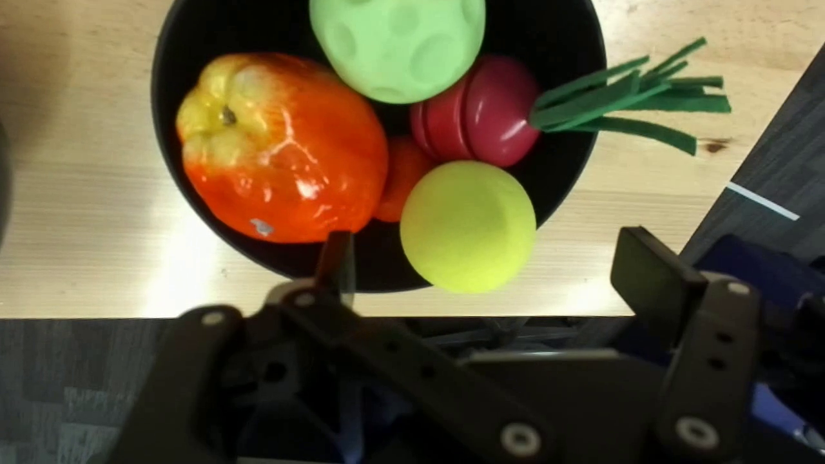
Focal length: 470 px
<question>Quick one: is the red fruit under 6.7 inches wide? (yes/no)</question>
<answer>yes</answer>
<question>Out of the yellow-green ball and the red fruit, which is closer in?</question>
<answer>the red fruit</answer>
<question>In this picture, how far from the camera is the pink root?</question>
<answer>7.6 inches</answer>
